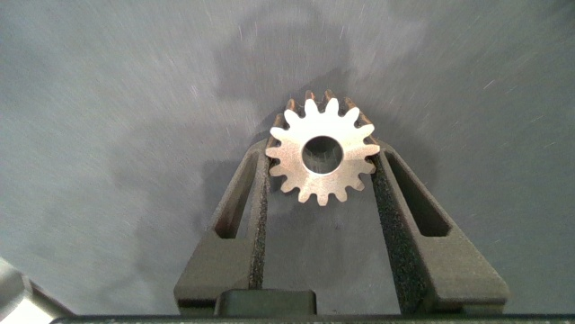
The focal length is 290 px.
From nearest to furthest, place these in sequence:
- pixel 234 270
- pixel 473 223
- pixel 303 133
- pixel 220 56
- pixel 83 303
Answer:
pixel 234 270 < pixel 303 133 < pixel 220 56 < pixel 473 223 < pixel 83 303

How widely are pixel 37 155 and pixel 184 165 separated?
7.8 centimetres

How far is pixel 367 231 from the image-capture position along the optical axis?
161 mm

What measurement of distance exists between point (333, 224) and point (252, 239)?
94 millimetres

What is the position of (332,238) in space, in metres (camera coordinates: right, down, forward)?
(0.023, 0.043, 0.163)

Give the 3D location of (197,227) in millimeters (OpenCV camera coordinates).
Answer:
(-53, 36, 163)

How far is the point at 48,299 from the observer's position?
0.597 ft

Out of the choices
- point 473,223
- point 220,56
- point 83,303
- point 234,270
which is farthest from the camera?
point 83,303

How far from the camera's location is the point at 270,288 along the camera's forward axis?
0.575ft

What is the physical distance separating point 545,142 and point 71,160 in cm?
24.0

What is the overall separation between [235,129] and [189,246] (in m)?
0.075

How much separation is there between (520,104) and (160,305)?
22.8 centimetres

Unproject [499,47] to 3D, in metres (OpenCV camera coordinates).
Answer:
(0.093, -0.051, 0.129)

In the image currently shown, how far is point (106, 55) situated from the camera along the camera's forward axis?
135 millimetres

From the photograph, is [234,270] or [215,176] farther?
[215,176]

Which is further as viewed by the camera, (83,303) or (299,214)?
(83,303)

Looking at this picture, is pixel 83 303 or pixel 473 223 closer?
pixel 473 223

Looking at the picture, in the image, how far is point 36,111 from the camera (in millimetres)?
144

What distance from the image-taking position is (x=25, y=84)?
140 millimetres

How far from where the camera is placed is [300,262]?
16.8 cm

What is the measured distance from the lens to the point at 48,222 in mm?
164

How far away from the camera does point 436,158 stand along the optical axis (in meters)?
0.146
